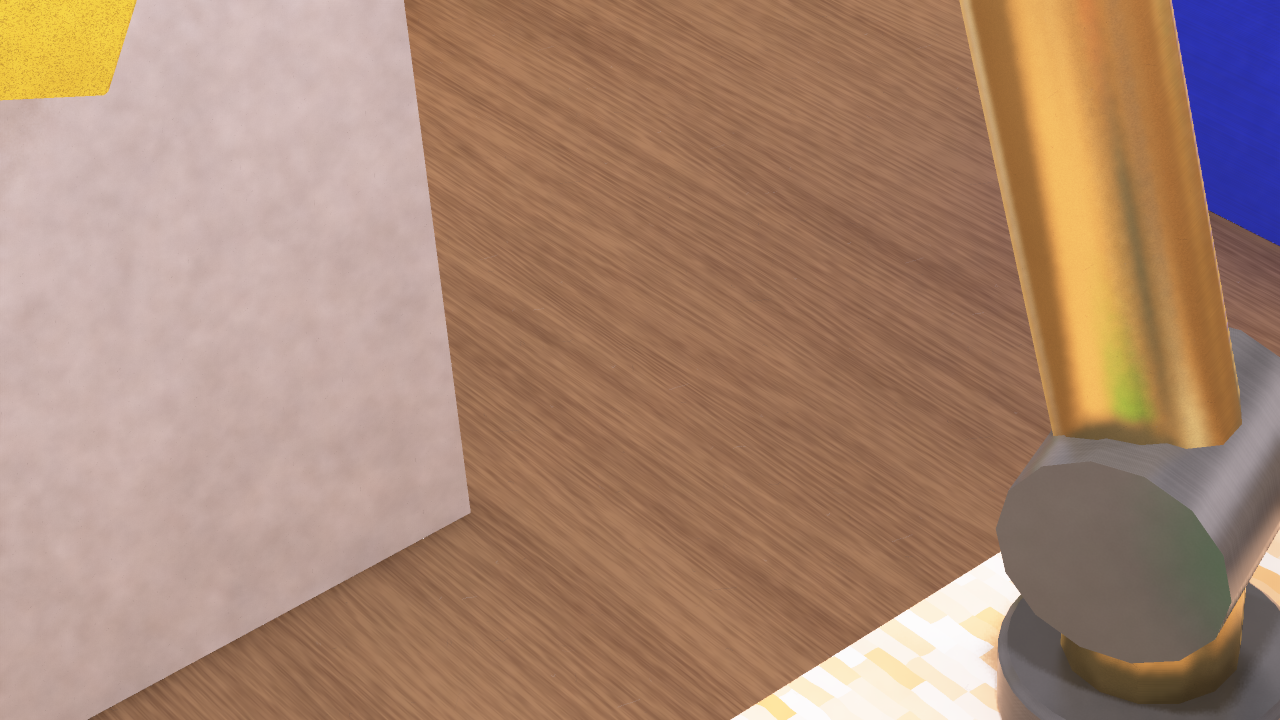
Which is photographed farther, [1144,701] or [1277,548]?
[1277,548]

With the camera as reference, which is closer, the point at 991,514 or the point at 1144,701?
the point at 1144,701

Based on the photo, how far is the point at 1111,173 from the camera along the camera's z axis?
98.2cm

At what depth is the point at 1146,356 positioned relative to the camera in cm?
102.0

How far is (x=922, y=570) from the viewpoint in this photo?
2.595 meters

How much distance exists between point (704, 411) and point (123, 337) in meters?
0.729

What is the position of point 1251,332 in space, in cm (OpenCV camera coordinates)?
(66.5, -3.0, 287.9)

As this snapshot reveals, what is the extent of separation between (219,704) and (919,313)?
918 mm

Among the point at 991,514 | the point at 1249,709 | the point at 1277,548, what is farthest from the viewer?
the point at 991,514

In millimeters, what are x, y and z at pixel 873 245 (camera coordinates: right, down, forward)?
(270, -132, 3063)

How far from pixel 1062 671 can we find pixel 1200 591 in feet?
0.359

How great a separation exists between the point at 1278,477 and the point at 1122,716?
0.123 metres

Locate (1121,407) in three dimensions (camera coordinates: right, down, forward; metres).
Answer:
(0.188, 0.019, 1.033)

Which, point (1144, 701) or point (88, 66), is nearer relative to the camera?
point (1144, 701)

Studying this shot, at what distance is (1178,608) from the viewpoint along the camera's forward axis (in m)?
1.051

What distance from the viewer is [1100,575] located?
3.488 ft

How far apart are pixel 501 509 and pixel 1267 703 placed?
5.427 ft

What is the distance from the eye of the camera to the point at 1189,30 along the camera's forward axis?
117.07 inches

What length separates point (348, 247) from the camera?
96.28 inches

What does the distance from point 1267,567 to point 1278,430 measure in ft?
0.572

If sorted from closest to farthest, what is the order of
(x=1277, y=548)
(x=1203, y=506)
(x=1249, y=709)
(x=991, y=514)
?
1. (x=1203, y=506)
2. (x=1249, y=709)
3. (x=1277, y=548)
4. (x=991, y=514)

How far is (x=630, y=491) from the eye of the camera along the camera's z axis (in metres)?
2.724

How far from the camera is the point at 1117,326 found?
1.013m
